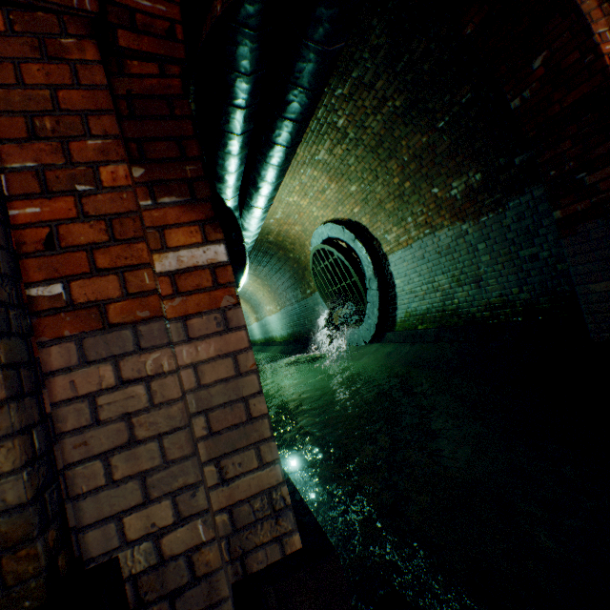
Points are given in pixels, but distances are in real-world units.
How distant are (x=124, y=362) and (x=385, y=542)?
5.62ft

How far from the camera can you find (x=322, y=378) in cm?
740

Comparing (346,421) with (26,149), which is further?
(346,421)

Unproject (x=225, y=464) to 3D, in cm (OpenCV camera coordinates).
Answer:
(-31, 62, 118)

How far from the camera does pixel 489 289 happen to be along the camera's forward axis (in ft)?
14.9

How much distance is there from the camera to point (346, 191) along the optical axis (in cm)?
667

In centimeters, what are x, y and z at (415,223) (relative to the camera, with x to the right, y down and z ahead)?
(201, -149, 558)

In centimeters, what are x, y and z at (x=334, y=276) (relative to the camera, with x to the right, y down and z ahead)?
(81, -78, 845)

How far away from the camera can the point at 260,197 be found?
5750 mm

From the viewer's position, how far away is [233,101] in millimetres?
3725

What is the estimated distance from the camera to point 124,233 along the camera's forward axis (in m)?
1.04

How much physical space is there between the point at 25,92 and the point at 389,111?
4836 mm

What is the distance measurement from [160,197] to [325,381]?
625 cm

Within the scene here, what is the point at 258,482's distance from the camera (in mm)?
1210

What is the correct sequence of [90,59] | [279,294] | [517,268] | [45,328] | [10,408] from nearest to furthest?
[10,408] → [45,328] → [90,59] → [517,268] → [279,294]

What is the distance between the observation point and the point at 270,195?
5699 millimetres

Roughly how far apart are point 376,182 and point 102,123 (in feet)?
18.3

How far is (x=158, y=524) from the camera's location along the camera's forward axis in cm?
96

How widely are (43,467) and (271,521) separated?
80cm

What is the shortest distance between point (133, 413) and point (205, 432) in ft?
0.97

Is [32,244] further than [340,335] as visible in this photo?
No

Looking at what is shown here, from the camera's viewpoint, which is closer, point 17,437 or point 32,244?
point 17,437

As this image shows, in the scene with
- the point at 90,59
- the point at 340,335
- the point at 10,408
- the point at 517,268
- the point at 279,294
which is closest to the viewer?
the point at 10,408
